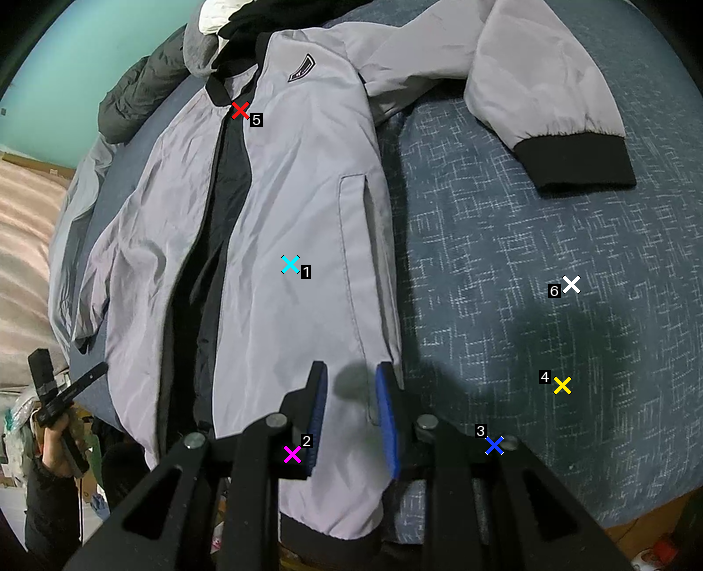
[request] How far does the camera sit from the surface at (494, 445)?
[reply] 6.4cm
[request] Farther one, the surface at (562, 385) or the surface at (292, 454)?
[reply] The surface at (562, 385)
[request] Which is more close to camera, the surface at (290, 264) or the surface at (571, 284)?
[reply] The surface at (571, 284)
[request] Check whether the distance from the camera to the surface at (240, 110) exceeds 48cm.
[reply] Nope
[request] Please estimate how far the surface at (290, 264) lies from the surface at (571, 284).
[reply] 17.8cm
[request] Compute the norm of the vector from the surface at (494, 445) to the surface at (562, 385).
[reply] 9.0cm
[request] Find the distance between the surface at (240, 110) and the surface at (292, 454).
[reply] 41.8cm
